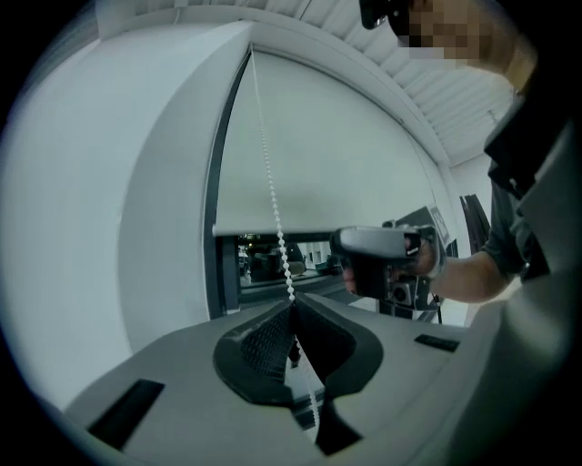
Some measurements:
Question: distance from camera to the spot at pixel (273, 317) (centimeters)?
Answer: approximately 7.2 centimeters

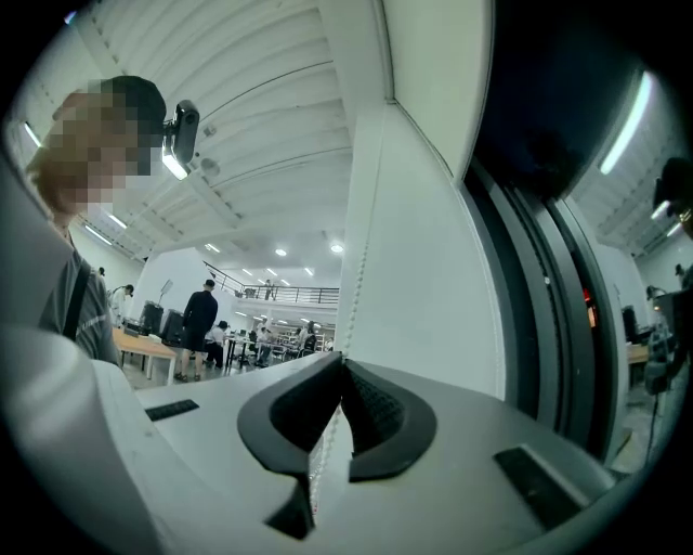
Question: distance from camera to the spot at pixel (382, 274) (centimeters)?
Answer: approximately 24.8 centimeters

